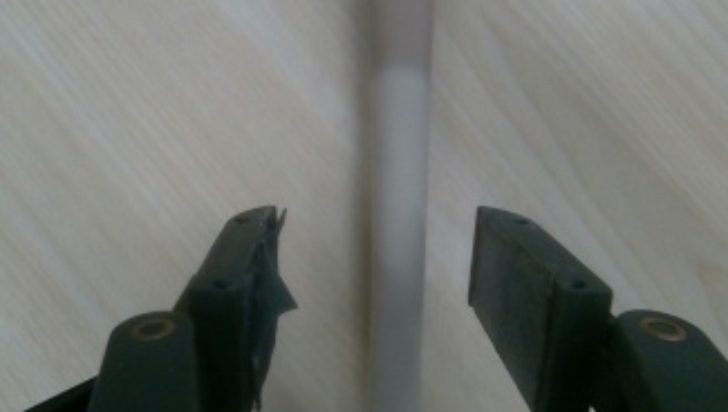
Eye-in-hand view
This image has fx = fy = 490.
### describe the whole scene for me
The camera looks at a light wood-grain surface with a long, blurry pale bar across it. Two dark gripper fingers reach in from the bottom corners, and the left one has a ragged inner edge. Nothing is being gripped.

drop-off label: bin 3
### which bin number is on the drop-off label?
Bin 3

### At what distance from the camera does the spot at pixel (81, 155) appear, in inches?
5.2 in

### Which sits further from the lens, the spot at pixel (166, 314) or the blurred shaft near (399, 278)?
The blurred shaft near (399, 278)

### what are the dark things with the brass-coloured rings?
They're the gripper's two fingers.

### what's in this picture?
A pale rod-like object runs up the middle of a light wood-grain surface, with two dark gripper fingers open on either side of it.

